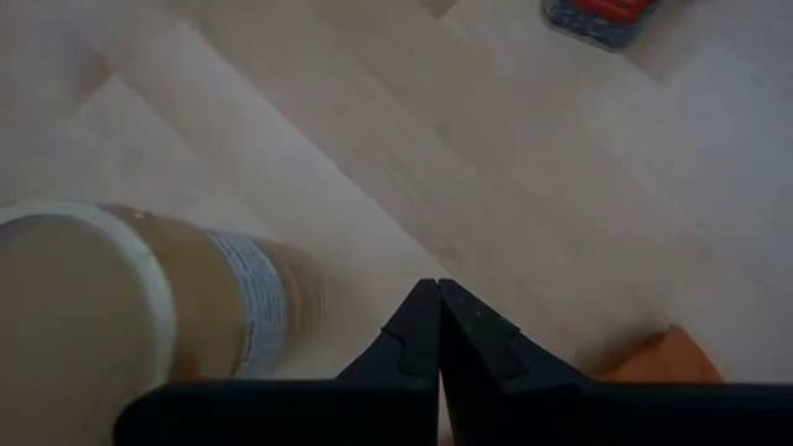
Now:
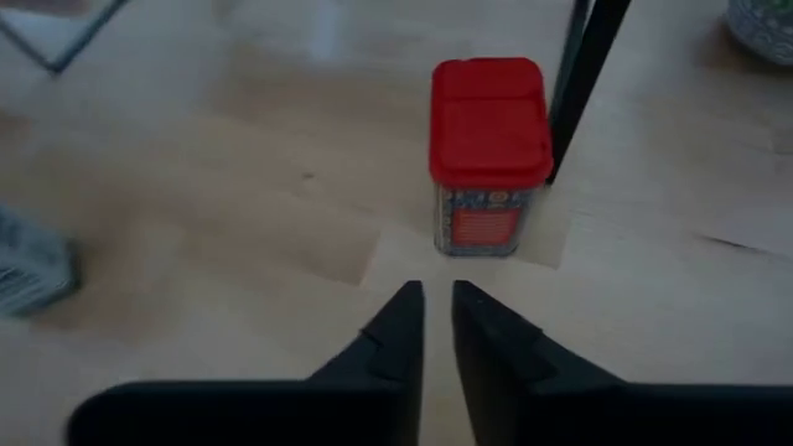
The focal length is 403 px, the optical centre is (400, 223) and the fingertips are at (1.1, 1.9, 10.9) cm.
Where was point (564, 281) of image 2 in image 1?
[668, 104]
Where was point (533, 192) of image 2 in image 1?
out of view
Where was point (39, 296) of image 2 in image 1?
out of view
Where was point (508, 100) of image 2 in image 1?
out of view
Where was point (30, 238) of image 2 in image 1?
out of view
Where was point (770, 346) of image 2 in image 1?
out of view
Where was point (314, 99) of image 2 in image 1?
out of view
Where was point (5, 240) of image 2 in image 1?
out of view
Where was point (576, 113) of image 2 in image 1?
out of view
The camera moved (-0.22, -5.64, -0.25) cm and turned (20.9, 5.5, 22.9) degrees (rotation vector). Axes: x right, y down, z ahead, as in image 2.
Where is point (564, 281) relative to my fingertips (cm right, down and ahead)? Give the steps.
Same point in image 1: (668, 104)
Lens distortion: small
Corrected for the turn = (668, 104) rotated by (-20.9, -5.5, -22.9) degrees = (568, 177)
Parallax in y = 177 − 281 = -104 px
Pixels from centre = 177 − 223 = -46 px
Depth = (focal length × move down − pixels from centre × move ahead) / parallax = (403 × (-5.64) − (-46) × (-0.25)) / (-104) = (-2272.92 − 11.5) / (-104) = -2284.42 / (-104) = 22.0 cm
Right of the camera = (x − centre x) × depth / focal length = (564 − 400) × 22.0 / 403 = 9.0 cm
Down from the camera = (y − centre y) × depth / focal length = (281 − 223) × 22.0 / 403 = 3.2 cm
From the fingertips = (right, down, depth) − fingertips = (9.0, 3.2, 22.0) − (1.1, 1.9, 10.9) = (7.9, 1.3, 11.1) cm
Between the fingers? no
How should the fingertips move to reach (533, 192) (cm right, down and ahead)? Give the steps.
Same point in image 1: out of view, so can't triangulate
Depth by eye ≈ 16.2 cm
Right of the camera = (x − centre x) × depth / focal length = (533 − 400) × 16.2 / 403 = 5.3 cm
Down from the camera = (y − centre y) × depth / focal length = (192 − 223) × 16.2 / 403 = -1.2 cm
From the fingertips = (right, down, depth) − fingertips = (5.3, -1.2, 16.2) − (1.1, 1.9, 10.9) = (4.2, -3.1, 5.3) cm
Between the fingers? no
